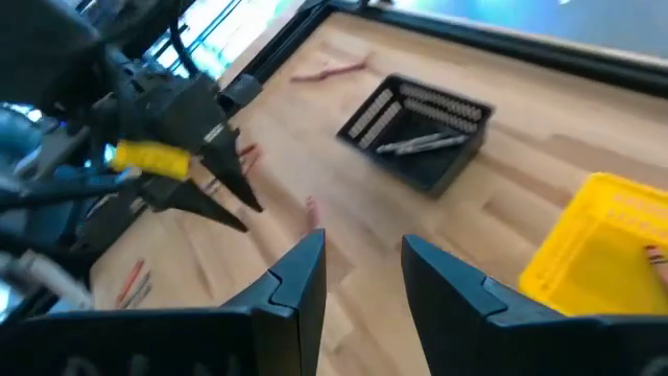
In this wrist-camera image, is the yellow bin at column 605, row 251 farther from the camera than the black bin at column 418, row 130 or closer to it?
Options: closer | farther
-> closer
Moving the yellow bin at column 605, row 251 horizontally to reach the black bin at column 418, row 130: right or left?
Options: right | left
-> left
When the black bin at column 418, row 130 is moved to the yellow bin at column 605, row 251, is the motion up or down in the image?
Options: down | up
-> down
